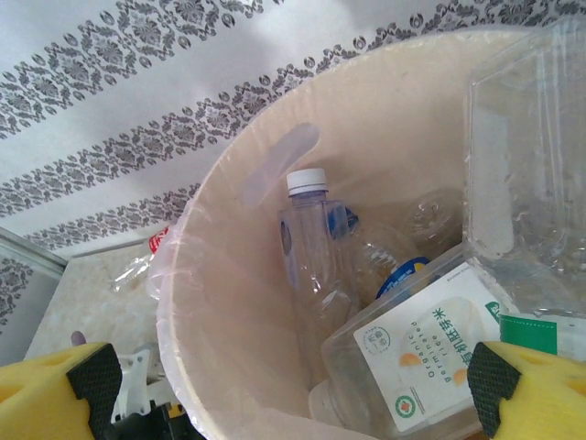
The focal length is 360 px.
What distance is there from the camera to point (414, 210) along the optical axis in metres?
0.359

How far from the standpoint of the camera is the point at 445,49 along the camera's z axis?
23.3 centimetres

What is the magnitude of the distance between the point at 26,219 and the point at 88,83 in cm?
44.3

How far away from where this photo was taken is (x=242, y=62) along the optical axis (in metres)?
0.418

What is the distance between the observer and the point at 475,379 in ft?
0.300

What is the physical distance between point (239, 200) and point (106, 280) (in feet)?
2.003

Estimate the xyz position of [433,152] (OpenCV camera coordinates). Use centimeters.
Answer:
(12.0, -6.1, 30.6)

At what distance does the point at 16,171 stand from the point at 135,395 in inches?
18.13

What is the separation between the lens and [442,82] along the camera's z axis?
252 millimetres

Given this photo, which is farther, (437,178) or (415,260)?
(437,178)

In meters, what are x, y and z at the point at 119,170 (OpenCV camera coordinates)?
(-0.288, -0.088, 0.594)

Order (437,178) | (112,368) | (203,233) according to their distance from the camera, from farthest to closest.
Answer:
1. (437,178)
2. (203,233)
3. (112,368)

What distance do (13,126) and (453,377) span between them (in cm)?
64.4

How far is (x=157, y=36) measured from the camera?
398 millimetres

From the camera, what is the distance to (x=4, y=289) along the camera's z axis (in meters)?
0.785

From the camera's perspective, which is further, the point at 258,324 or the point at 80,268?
the point at 80,268

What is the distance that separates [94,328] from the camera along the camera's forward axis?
27.14 inches

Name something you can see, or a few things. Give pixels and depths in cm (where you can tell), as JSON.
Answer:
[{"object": "square white-labelled bottle", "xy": [429, 354], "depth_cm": 19.7}, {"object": "large clear container", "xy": [532, 166]}, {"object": "white-capped bottle", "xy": [316, 247], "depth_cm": 28.7}, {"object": "bag-lined bin", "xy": [210, 302], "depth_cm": 21.8}]
